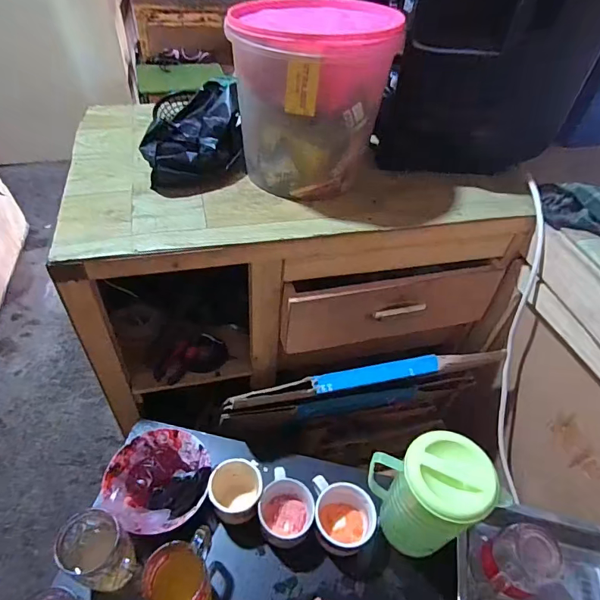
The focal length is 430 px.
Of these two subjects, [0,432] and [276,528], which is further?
[0,432]

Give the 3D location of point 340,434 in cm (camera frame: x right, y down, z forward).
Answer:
(8.2, 27.5, 87.1)

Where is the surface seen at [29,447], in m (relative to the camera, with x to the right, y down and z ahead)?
(-0.956, 0.522, 1.475)

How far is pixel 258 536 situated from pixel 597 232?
2.371 ft

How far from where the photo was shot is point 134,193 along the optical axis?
719mm

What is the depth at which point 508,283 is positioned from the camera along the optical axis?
842 mm

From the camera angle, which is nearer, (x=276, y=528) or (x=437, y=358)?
(x=276, y=528)

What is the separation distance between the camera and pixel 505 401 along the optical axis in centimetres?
85.0

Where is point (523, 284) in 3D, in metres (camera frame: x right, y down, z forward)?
(0.409, -0.028, 0.798)

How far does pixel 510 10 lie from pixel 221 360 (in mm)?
747

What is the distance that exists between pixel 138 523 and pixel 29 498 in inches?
43.27

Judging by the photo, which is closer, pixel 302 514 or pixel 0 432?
pixel 302 514

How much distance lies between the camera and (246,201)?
73.0 cm

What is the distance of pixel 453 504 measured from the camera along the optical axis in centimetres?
50.1

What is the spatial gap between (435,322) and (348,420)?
264 mm

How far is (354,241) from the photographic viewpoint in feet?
2.26

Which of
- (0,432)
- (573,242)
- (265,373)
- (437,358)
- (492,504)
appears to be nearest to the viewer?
(492,504)

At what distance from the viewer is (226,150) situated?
75.5cm

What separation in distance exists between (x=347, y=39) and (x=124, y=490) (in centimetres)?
70.8

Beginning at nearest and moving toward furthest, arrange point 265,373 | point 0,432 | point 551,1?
1. point 551,1
2. point 265,373
3. point 0,432

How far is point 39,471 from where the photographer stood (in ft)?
4.68

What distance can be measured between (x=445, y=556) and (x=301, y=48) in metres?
0.74

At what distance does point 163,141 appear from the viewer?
0.71 m
